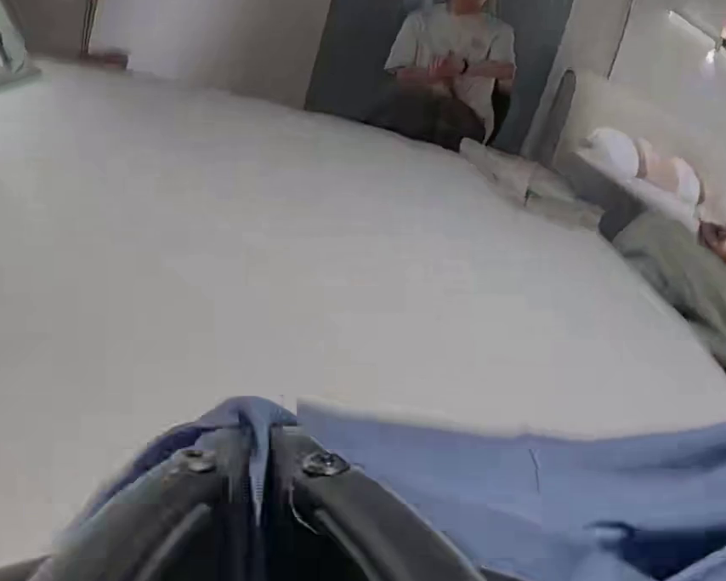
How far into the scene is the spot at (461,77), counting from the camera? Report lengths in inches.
65.6

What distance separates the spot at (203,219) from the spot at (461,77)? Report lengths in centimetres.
141.0

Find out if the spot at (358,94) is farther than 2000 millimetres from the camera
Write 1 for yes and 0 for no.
1

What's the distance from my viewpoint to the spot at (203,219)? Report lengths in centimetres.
58.2

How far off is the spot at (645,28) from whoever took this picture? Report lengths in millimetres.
2608

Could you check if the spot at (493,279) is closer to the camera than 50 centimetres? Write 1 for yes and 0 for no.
0

